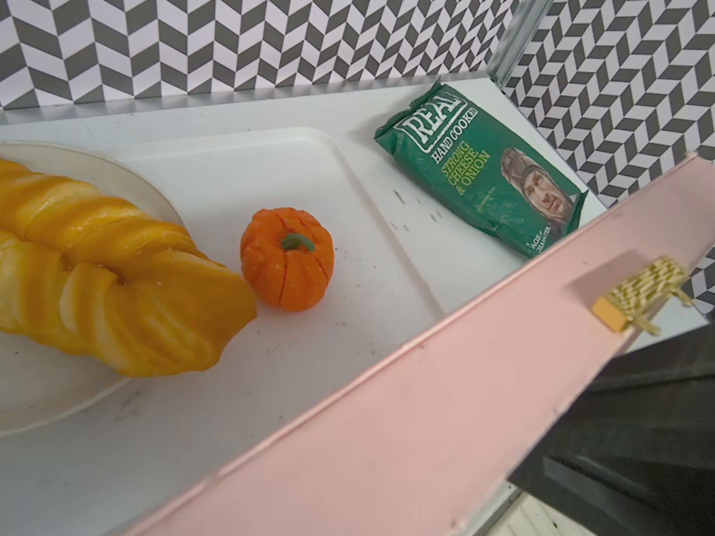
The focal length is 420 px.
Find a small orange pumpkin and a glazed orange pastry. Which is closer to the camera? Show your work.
Small orange pumpkin: at (289, 260), depth ≈ 31.0 cm
Glazed orange pastry: at (34, 257), depth ≈ 23.7 cm
Depths: 23.7 < 31.0
Closer: glazed orange pastry
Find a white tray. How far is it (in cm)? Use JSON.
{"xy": [361, 197], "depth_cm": 44.1}
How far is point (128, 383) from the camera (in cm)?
27.1
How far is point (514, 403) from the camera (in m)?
0.072
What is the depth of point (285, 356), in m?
0.316
